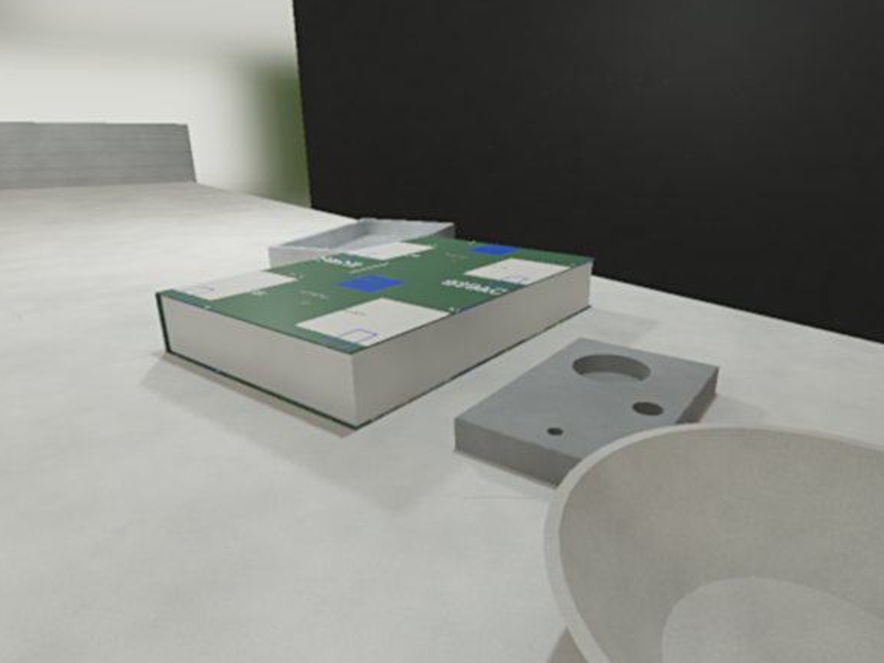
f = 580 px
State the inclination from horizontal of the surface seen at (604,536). About 52°
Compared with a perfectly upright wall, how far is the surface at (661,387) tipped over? About 90°
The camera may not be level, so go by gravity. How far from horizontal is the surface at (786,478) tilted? About 53°
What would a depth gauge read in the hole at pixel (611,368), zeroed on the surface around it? About 0.009 metres
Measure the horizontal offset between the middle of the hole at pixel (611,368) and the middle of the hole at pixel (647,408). About 0.042 metres
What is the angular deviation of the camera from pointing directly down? About 71°
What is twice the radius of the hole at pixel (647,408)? About 0.012 metres
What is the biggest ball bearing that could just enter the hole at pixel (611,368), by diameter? About 0.035 metres
